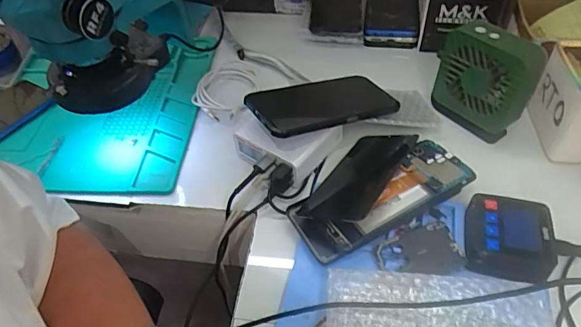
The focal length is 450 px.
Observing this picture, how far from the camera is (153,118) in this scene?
0.563m

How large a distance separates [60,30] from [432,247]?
1.158 feet

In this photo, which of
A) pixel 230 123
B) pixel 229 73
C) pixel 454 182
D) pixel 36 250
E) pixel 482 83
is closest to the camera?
pixel 36 250

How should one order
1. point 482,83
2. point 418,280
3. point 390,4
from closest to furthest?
point 418,280 → point 482,83 → point 390,4

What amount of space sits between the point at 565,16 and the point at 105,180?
0.559m

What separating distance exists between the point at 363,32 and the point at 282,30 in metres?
0.128

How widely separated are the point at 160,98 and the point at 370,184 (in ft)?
0.957

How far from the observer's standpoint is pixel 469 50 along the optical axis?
18.70 inches

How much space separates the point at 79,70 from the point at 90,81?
0.014 metres

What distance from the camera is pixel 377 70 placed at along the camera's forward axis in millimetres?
655

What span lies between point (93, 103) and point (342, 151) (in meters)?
0.267

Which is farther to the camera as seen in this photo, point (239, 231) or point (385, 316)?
point (239, 231)

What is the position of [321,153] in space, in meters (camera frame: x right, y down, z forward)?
(0.033, -0.010, 0.482)

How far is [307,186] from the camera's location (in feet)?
1.602

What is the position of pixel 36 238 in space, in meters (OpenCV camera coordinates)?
(-0.182, 0.054, 0.321)

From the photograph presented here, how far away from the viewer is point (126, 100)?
0.438m

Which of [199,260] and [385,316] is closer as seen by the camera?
[385,316]

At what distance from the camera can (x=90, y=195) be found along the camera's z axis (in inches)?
18.98

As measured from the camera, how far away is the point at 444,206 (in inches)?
17.32

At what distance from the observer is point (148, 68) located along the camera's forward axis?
440mm

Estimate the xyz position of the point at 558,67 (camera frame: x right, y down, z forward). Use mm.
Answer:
(292, -104, 490)

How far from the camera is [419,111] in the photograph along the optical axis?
52.9 cm

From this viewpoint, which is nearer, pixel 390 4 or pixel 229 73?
pixel 229 73
